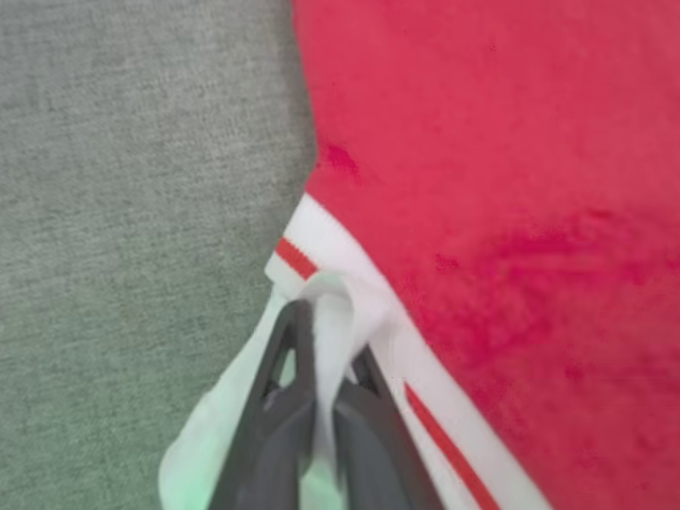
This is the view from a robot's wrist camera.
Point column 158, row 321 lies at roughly 0.115 m from the camera.
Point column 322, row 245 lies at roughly 0.114 m from the camera.
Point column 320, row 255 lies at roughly 0.114 m from the camera.
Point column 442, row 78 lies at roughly 0.127 m from the camera.
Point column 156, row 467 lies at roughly 0.114 m from the camera.
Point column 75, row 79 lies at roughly 0.115 m from the camera.
